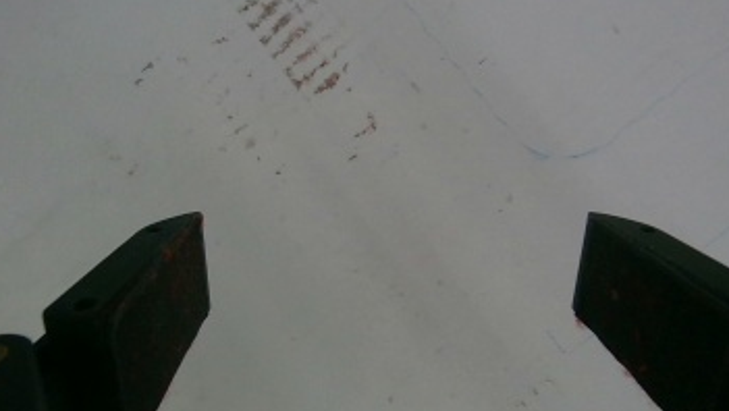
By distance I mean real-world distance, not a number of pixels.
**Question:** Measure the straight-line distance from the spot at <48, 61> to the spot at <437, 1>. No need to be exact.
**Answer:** 22 cm.

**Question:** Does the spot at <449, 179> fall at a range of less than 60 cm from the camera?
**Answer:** Yes.

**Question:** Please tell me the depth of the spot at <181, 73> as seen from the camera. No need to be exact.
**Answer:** 25 cm.

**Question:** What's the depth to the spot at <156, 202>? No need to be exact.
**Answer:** 24 cm.

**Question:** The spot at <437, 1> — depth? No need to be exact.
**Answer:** 25 cm.

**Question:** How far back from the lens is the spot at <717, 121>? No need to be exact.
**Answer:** 24 cm.

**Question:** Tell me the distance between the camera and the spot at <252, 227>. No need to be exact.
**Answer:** 24 cm.

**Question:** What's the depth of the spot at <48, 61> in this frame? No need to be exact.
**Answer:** 25 cm.

